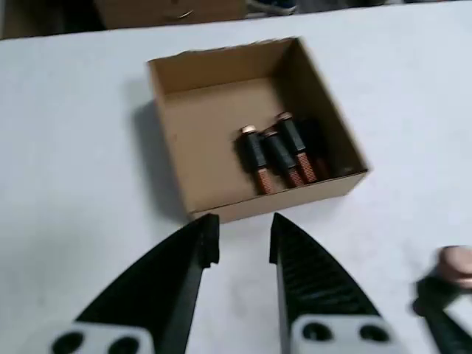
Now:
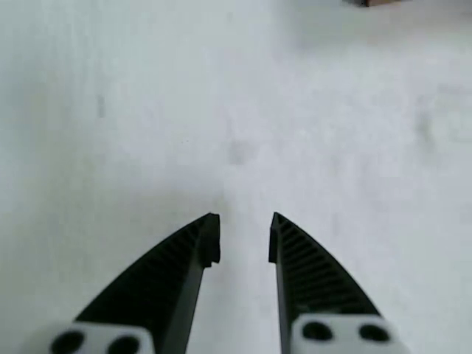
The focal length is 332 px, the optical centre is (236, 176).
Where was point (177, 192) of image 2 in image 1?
out of view
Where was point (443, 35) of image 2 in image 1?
[243, 245]
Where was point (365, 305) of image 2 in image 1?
on the gripper
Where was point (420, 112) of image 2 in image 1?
[233, 290]
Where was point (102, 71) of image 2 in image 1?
[39, 279]
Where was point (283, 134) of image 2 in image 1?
hidden
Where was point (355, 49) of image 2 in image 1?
hidden
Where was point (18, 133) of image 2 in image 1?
out of view
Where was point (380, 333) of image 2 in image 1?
on the gripper
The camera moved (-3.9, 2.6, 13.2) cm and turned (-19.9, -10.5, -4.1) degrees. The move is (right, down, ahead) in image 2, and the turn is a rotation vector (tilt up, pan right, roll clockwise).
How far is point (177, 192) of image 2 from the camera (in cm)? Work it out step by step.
In image 1: out of view, so can't triangulate
Estimated depth ≈ 16.3 cm
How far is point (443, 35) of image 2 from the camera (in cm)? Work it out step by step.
In image 1: (243, 245)
Lens distortion: small
With the camera's turn undone = (243, 245) rotated by (19.9, 10.5, 4.1) degrees = (304, 131)
Shift in x = 304 - 443 = -139 px
Pixels from centre = 304 - 236 = 68 px
Depth = (focal length * move right - pixels from centre * move ahead) / shift = (332 * (-3.9) - 68 * 13.2) / (-139) = (-1294.8 - 897.6) / (-139) = -2192.4 / (-139) = 15.8 cm
